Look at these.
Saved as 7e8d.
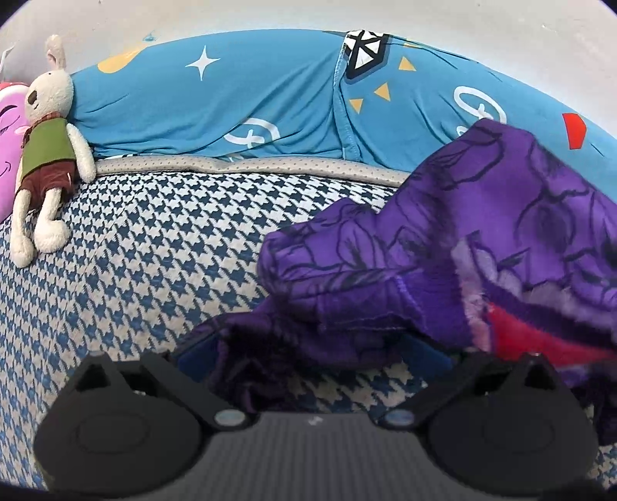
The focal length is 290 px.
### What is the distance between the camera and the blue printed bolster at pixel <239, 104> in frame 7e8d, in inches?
12.4 in

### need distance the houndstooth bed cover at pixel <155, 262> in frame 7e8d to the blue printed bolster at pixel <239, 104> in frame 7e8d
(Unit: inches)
8.7 in

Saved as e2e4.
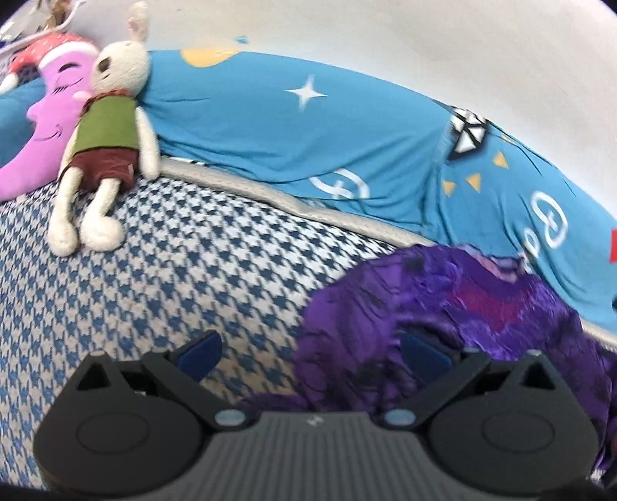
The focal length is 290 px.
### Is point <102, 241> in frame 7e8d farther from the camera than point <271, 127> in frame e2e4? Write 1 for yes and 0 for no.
0

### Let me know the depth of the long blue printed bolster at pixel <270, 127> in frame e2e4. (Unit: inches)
13.6 in

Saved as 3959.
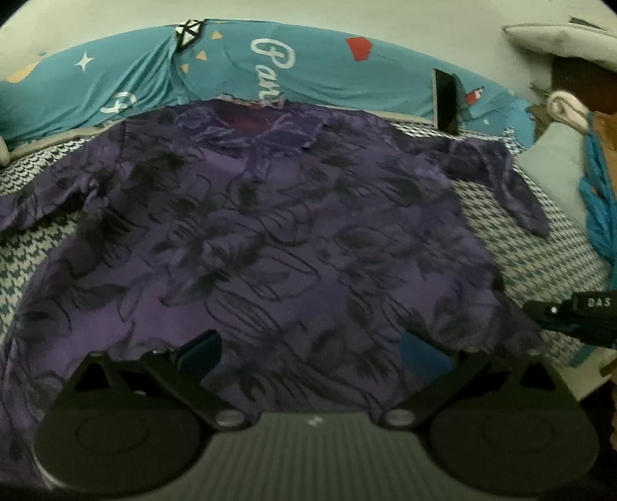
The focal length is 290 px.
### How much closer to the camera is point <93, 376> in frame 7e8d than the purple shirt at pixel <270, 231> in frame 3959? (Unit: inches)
7.6 in

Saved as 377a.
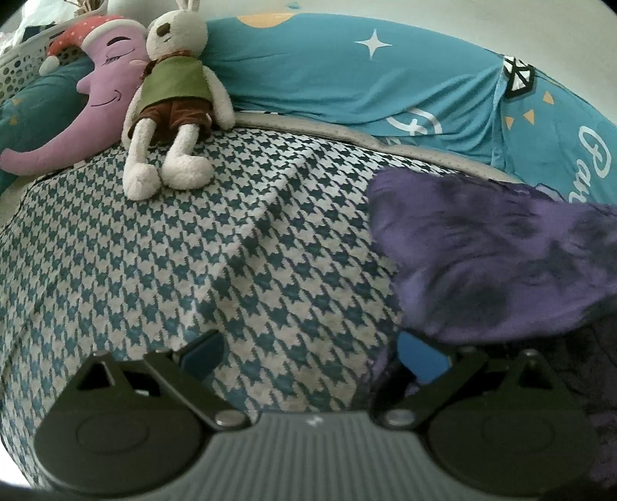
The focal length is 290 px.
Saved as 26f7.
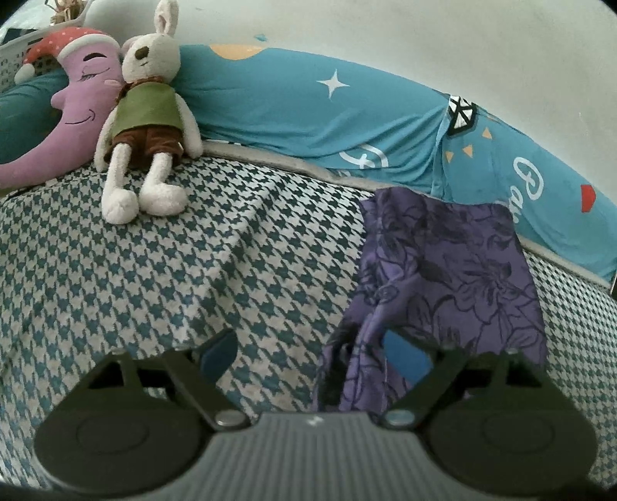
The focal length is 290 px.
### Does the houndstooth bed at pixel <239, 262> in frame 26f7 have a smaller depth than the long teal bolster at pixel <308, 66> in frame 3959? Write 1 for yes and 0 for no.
1

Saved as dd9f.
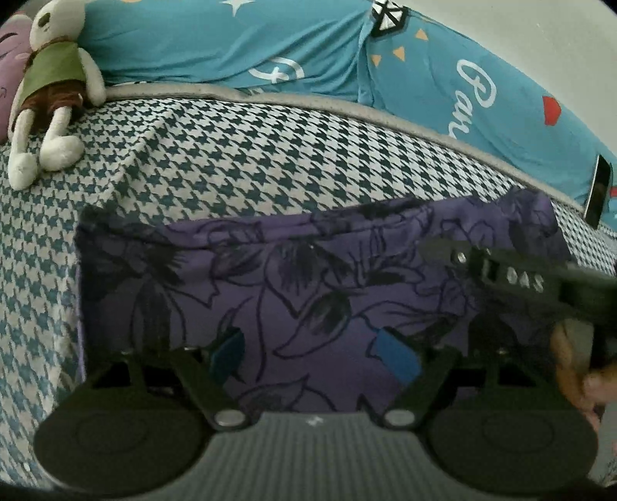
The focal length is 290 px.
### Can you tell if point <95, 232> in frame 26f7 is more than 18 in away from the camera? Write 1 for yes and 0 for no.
0

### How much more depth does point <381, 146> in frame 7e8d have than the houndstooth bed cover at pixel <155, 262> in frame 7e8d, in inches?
3.2 in

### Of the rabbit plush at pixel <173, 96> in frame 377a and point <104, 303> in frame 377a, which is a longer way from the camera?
the rabbit plush at pixel <173, 96> in frame 377a

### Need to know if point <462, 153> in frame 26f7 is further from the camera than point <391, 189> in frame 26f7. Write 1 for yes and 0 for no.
1

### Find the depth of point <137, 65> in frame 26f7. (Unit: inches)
11.9 in

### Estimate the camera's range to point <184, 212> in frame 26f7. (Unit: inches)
12.6 in

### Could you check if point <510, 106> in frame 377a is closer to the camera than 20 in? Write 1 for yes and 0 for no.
1

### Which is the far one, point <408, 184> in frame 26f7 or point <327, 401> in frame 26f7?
point <408, 184> in frame 26f7

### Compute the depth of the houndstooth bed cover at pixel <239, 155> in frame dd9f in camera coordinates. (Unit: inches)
10.5 in

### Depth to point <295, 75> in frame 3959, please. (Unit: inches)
18.2 in

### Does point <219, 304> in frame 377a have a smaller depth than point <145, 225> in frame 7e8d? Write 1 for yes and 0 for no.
1

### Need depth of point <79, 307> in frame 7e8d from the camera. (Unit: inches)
7.9 in

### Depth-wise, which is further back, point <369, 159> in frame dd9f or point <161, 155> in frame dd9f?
point <369, 159> in frame dd9f

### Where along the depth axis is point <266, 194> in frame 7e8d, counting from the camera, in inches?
11.9 in

